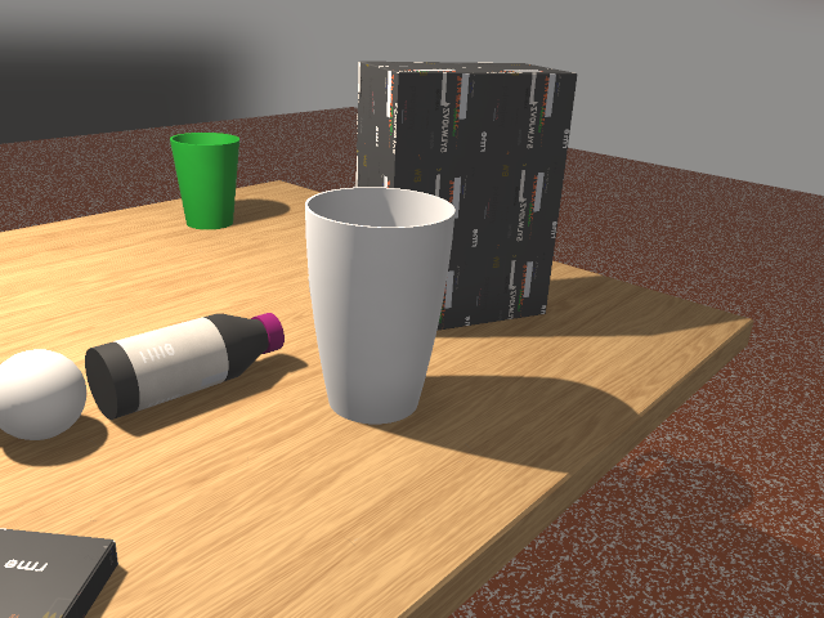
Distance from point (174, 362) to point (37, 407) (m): 0.09 m
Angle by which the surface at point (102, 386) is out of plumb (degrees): 0°
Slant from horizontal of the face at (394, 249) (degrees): 89°
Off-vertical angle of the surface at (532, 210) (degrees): 0°
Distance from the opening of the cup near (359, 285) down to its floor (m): 0.14 m
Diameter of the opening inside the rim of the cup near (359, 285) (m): 0.09 m
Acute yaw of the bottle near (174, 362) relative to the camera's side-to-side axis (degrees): 44°
